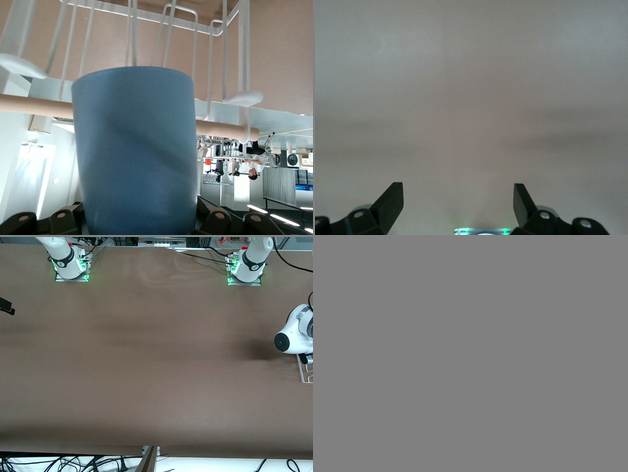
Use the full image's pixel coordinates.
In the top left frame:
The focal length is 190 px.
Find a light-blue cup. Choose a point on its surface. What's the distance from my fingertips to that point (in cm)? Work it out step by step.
Where the fingertips would meet: at (145, 191), depth ≈ 16.4 cm
Light-blue cup: at (134, 152), depth ≈ 8.9 cm
Forward = object depth − fingertip depth = 8.9 − 16.4 = -7.5 cm
Right of the fingertips ≈ -0.1 cm
Down from the fingertips ≈ -4.7 cm
Distance = √(forward² + right² + down²) = √((-7.5)² + (-0.1)² + (-4.7)²) = 8.9 cm
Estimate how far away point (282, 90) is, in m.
0.488
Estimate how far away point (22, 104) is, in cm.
15.2
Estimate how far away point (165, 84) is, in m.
0.093
